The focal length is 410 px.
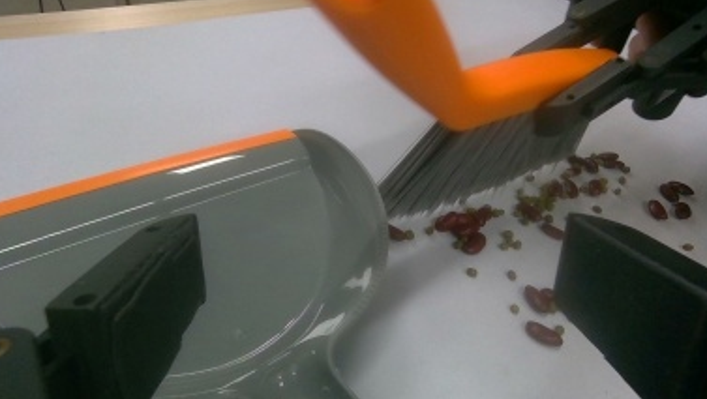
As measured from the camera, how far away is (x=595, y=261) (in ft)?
0.259

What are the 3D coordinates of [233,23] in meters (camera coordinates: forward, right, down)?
(0.364, -0.109, -0.159)

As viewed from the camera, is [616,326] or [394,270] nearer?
[616,326]

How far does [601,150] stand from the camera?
1.026 feet

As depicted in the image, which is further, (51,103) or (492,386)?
(51,103)

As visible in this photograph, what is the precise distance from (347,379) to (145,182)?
0.458ft

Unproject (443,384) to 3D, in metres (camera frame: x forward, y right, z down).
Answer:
(0.163, 0.036, 0.075)

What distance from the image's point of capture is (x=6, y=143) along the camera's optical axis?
0.214 meters

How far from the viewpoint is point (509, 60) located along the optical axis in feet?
0.560

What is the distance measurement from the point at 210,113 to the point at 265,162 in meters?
0.064

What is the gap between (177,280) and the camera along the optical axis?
80 mm

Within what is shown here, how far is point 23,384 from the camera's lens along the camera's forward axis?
0.160 ft

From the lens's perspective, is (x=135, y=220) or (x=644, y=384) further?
(x=135, y=220)

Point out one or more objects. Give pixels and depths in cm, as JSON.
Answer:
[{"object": "grey bristles", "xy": [486, 160], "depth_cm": 20.2}]

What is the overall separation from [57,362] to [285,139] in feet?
0.654

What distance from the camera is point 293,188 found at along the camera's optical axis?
223 mm

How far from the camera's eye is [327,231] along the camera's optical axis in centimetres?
20.9

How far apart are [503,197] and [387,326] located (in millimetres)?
123
